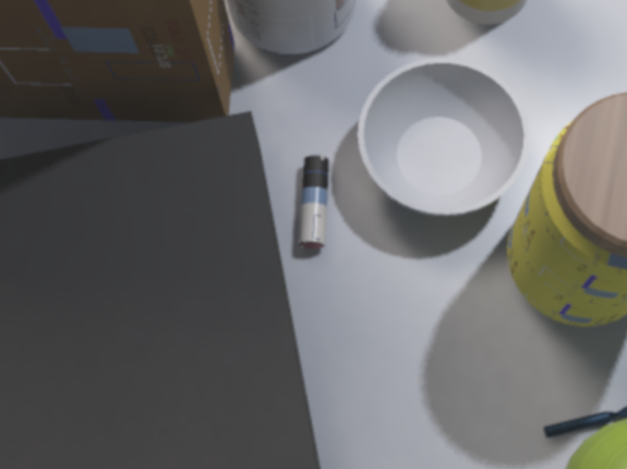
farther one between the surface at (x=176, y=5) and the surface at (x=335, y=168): the surface at (x=335, y=168)
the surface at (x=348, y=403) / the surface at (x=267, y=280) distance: 8.1cm
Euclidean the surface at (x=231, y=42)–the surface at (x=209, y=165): 9.8cm
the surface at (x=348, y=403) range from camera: 48.8cm
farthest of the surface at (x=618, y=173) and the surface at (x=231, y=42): the surface at (x=231, y=42)
